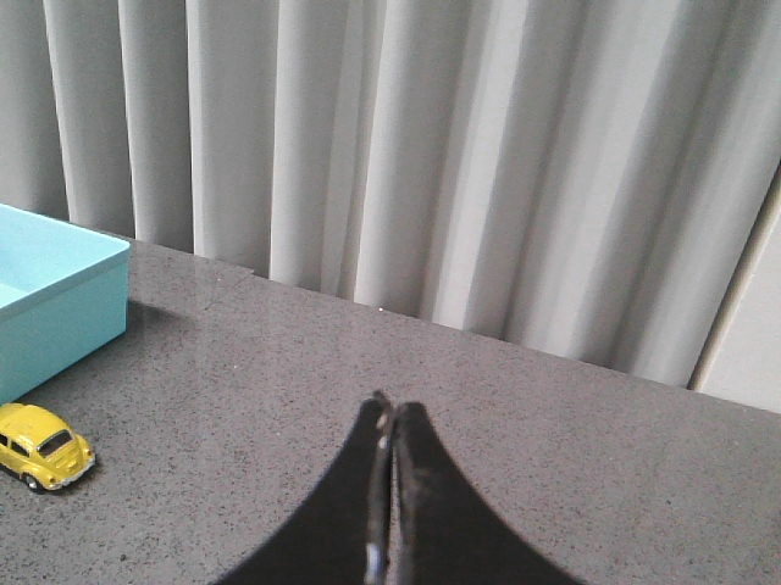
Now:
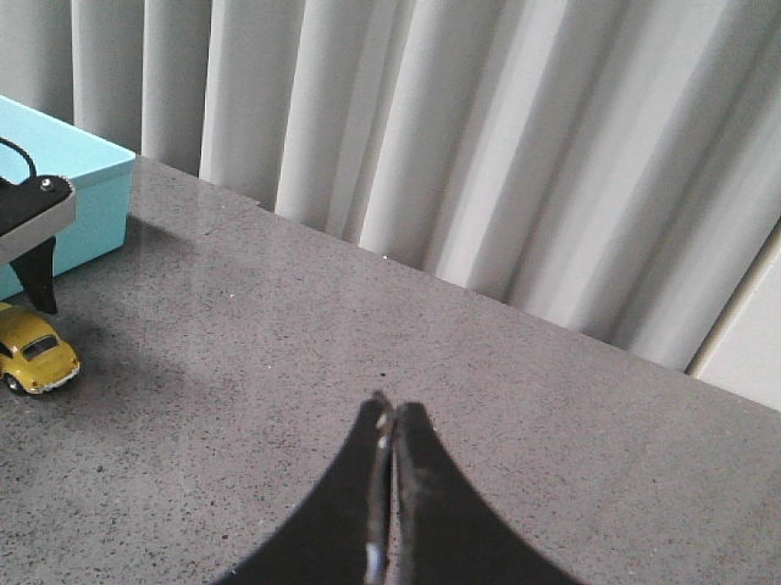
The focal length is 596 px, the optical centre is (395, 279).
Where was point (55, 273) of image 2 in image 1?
[63, 367]
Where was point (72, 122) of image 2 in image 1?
[68, 219]
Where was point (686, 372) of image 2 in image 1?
[688, 387]
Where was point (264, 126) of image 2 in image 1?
[250, 198]
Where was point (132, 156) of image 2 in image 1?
[127, 245]
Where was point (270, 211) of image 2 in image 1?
[265, 278]
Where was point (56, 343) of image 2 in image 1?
[70, 437]
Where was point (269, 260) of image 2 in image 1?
[268, 326]
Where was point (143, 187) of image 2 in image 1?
[140, 270]
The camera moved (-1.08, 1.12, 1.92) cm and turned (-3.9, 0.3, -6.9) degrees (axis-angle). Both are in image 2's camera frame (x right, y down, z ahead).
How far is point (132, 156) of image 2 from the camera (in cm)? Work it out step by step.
Match in image 1: (127, 245)
Lens distortion: small
Corrected for the turn = (127, 245) rotated by (3.9, -0.3, 6.9) degrees = (130, 171)
Shift in y = 171 - 156 = 15 px
Pixels from centre = 171 - 279 = -108 px
Depth = (focal length × move down - pixels from centre × move ahead) / shift = (596 × 1.12 - (-108) × 1.92) / 15 = (667.52 - (-207.36)) / 15 = 874.88 / 15 = 58.3 cm
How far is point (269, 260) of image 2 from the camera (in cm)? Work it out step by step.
Match in image 1: (268, 326)
Lens distortion: small
Corrected for the turn = (268, 326) rotated by (3.9, -0.3, 6.9) degrees = (263, 270)
Shift in y = 270 - 260 = 10 px
Pixels from centre = 270 - 279 = -9 px
Depth = (focal length × move down - pixels from centre × move ahead) / shift = (596 × 1.12 - (-9) × 1.92) / 10 = (667.52 - (-17.28)) / 10 = 684.8 / 10 = 68.5 cm
